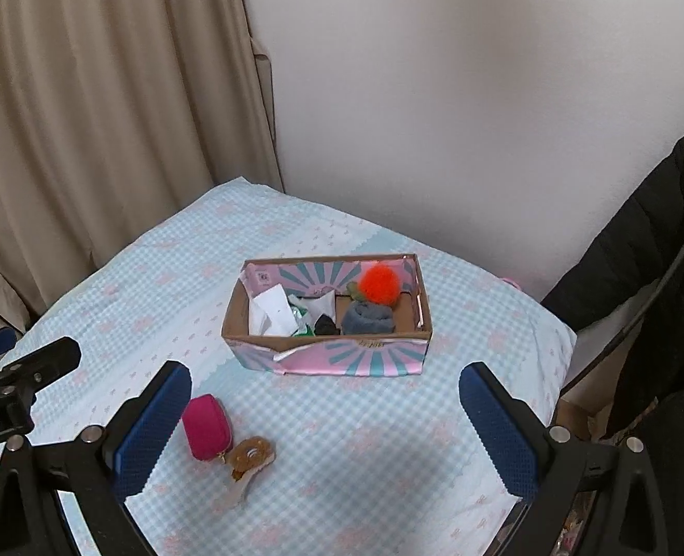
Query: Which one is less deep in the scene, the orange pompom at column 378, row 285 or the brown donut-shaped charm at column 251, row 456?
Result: the brown donut-shaped charm
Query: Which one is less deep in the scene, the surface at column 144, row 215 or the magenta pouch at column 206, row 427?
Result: the magenta pouch at column 206, row 427
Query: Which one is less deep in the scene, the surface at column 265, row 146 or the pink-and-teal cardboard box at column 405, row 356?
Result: the pink-and-teal cardboard box at column 405, row 356
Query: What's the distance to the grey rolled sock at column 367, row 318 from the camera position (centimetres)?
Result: Approximately 50.1 cm.
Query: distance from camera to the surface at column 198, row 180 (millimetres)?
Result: Looks like 980 mm.
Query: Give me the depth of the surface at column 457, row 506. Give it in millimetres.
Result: That's 337 mm.
